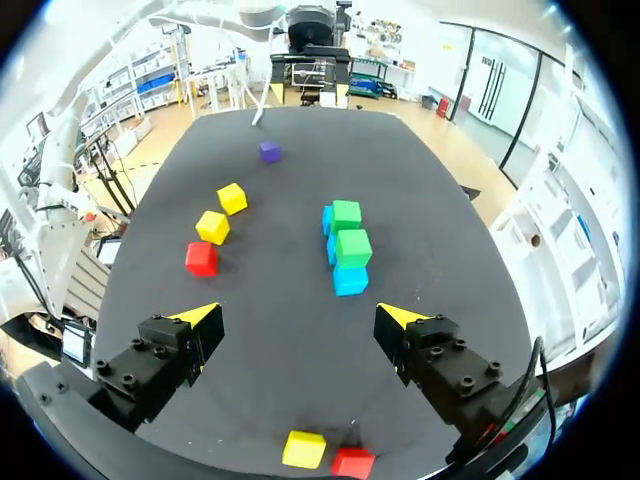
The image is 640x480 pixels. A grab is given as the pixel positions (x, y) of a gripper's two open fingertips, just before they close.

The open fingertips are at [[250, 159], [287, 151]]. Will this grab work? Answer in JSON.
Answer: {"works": true}

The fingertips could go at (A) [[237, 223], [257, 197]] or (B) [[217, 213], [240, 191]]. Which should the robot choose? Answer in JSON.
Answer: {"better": "B", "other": "slips"}

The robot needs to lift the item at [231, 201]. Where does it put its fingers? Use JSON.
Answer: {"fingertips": [[217, 211], [248, 195]]}

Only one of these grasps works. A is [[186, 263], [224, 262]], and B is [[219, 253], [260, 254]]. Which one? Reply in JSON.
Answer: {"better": "A", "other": "finger_hits_object"}

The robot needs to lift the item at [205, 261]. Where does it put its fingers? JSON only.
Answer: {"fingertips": [[180, 264], [232, 259]]}

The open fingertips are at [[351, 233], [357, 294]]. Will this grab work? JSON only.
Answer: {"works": false, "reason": "blocked"}

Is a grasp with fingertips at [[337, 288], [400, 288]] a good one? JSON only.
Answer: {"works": false, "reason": "misses"}

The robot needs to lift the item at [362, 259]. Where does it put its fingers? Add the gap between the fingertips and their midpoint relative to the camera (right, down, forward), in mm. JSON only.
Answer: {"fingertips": [[326, 267], [372, 262]], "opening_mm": 52, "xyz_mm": [47, 34, 222]}

